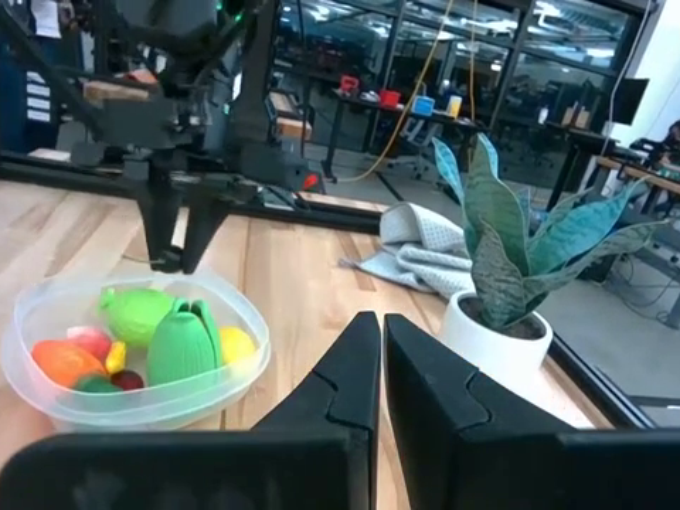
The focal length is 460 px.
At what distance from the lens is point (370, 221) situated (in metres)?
0.786

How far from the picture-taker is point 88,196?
2.188 ft

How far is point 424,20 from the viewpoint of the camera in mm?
4047

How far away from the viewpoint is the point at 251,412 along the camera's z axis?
1.160 feet

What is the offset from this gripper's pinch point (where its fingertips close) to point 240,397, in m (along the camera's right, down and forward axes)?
(-0.085, 0.085, 0.226)

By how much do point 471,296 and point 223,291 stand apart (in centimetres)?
23.9

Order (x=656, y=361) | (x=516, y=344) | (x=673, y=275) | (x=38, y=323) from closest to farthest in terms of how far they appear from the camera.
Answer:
(x=38, y=323) → (x=516, y=344) → (x=656, y=361) → (x=673, y=275)

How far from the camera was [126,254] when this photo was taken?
1.766 ft

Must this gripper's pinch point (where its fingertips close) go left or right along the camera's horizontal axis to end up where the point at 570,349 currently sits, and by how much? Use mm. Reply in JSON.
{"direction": "right", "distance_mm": 253}

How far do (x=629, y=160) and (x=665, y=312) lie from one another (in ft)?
3.857

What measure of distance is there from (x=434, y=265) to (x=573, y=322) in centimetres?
220.8

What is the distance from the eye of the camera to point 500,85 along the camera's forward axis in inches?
166.66

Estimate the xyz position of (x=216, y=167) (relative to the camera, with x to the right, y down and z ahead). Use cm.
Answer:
(-9.1, -6.4, 34.0)

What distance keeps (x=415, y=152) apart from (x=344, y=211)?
12.156ft

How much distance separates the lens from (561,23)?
4.114 m

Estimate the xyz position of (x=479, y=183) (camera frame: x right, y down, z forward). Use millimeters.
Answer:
(110, -56, 359)

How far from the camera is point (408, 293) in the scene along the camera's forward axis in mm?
599

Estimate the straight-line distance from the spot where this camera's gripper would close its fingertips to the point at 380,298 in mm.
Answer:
467

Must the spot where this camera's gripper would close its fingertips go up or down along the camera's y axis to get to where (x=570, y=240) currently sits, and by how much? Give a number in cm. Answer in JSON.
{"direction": "up", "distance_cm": 3.1}

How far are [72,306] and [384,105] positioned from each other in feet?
13.275

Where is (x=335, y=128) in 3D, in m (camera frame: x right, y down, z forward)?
(-0.044, -1.159, 4.209)

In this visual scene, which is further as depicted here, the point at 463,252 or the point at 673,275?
the point at 673,275

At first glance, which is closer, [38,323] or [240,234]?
[38,323]

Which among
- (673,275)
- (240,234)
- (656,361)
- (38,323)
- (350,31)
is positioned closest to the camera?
(38,323)

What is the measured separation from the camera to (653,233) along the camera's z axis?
32.5cm

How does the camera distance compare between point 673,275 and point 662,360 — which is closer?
point 662,360

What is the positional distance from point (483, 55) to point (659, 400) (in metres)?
3.304
